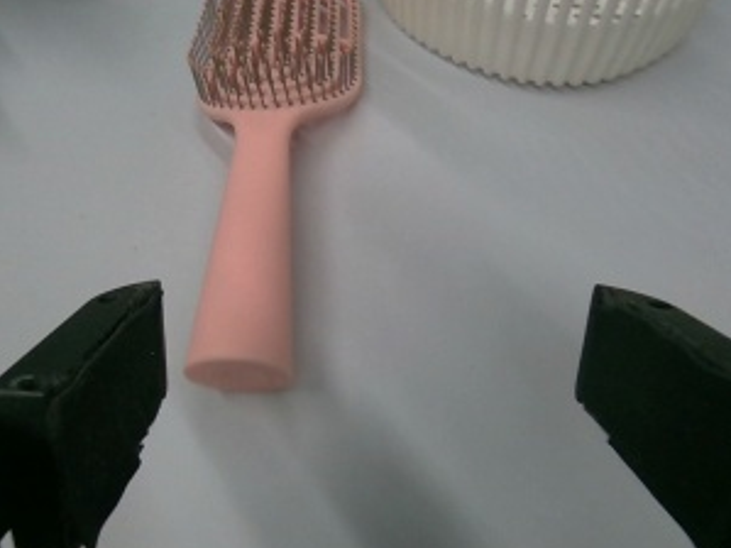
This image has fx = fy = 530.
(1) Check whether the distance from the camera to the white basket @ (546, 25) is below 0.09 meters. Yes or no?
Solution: no
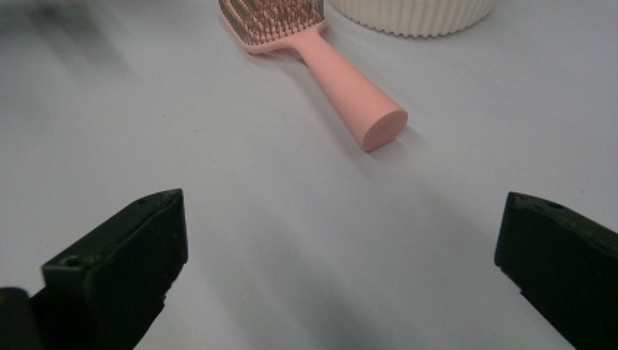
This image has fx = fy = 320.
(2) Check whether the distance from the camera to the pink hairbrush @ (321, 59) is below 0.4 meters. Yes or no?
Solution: yes
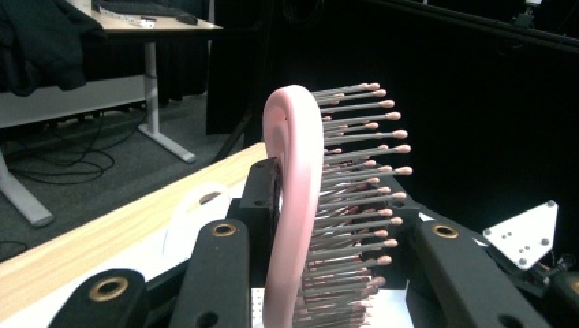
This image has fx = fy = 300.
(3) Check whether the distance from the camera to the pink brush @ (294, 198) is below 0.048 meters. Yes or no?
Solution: no
